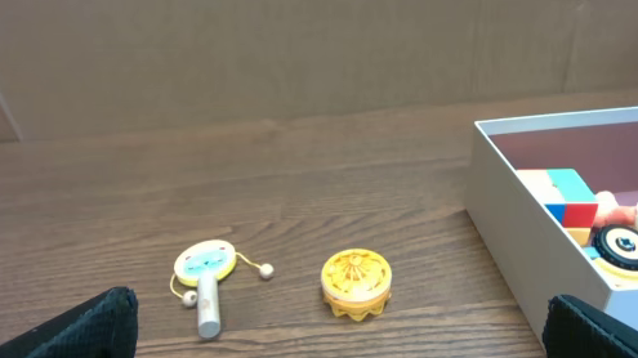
From this camera angle, which side of the round yellow toy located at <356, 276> should you avoid searching to find the multicoloured puzzle cube located at <558, 189>: right or left?
=> left
Does nudging the multicoloured puzzle cube located at <558, 189> on its right side, as the camera sees it, move it closer or farther, relative to the round yellow toy?
=> closer
